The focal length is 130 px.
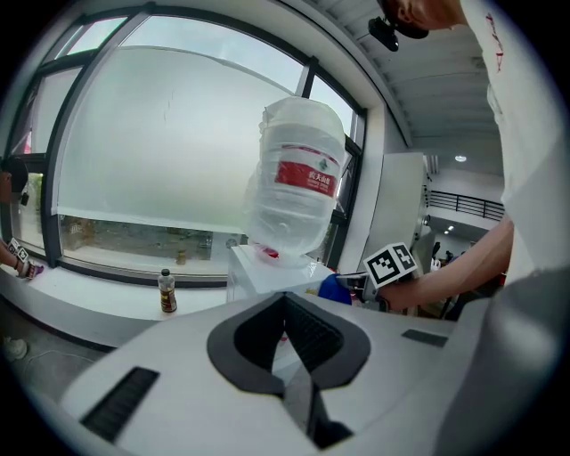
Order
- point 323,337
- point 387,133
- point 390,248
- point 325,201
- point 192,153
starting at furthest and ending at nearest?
point 387,133 > point 192,153 > point 325,201 > point 390,248 > point 323,337

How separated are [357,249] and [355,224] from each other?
275mm

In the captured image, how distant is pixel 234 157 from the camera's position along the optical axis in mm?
791

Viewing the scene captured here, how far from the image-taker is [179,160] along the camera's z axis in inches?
24.96

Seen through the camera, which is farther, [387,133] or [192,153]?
[387,133]

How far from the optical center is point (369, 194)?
4.228 feet

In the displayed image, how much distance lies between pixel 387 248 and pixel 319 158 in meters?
0.252

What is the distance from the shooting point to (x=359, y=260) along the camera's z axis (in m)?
1.303

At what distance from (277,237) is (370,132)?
6.045 feet

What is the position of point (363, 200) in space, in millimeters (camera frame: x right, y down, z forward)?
(855, -297, 1335)

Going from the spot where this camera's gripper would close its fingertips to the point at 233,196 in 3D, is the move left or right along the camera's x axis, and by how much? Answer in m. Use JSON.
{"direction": "left", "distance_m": 0.350}

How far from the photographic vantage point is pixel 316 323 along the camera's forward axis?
0.067 m

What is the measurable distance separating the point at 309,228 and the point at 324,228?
64 mm

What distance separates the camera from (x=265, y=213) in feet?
1.077

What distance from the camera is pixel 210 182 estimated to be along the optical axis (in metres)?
0.757

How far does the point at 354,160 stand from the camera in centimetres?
138.4

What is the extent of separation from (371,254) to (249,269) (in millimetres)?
1304

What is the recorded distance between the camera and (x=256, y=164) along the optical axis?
870 mm

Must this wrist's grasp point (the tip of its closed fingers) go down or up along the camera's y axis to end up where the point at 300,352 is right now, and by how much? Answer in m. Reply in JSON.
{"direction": "down", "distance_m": 0.039}

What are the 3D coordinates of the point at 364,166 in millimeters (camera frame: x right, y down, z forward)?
(910, -702, 1341)

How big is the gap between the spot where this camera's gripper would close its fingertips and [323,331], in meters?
0.049

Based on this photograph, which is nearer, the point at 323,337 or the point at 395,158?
the point at 323,337

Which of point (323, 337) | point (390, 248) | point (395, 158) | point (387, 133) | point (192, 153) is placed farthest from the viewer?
point (387, 133)

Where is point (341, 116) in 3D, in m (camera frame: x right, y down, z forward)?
(0.650, -1.299, 1.230)

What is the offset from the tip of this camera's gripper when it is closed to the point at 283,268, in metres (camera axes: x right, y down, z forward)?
(-0.013, 0.062, 0.263)

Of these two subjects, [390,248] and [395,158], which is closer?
[390,248]

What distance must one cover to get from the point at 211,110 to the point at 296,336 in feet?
3.652
